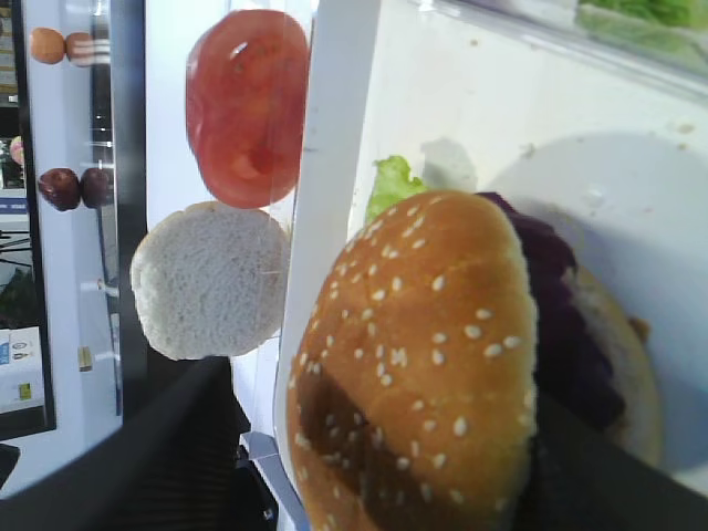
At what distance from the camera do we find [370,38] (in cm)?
21.8

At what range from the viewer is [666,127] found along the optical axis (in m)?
0.12

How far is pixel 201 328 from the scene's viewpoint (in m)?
0.27

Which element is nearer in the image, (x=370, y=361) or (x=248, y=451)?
(x=370, y=361)

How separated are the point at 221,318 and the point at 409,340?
198mm

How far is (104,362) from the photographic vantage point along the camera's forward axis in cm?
150.9

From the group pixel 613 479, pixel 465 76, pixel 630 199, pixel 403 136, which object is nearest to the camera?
pixel 613 479

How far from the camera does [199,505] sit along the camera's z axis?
0.322 ft

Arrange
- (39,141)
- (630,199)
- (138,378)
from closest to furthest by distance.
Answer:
(630,199) → (138,378) → (39,141)

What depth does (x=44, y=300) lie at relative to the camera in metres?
1.46

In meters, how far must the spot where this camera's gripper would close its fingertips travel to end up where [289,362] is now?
0.15

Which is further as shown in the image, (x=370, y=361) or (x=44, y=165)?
(x=44, y=165)

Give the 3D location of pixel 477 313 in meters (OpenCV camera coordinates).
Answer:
(0.021, 0.011, 0.093)

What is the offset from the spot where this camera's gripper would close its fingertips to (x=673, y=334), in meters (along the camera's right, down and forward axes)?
(0.073, -0.013, 0.006)

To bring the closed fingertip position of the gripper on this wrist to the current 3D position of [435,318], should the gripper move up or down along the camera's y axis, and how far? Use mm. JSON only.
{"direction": "up", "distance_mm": 21}

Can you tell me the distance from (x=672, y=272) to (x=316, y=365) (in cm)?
8.3

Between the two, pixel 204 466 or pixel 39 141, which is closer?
pixel 204 466

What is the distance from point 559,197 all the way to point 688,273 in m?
0.04

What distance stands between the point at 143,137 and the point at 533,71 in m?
0.62

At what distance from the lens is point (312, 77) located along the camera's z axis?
21.7cm

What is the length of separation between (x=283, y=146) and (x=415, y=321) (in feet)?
0.56

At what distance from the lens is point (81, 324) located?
1476 mm

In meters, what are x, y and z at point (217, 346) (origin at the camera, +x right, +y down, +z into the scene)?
(-0.073, 0.051, 0.281)

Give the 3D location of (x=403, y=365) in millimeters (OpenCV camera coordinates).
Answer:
(8, 21, 97)

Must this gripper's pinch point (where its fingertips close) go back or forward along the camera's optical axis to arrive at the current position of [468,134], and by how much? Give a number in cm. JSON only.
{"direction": "forward", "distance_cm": 5.8}

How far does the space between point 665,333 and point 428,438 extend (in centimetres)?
7.1

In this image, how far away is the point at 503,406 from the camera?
0.288 feet
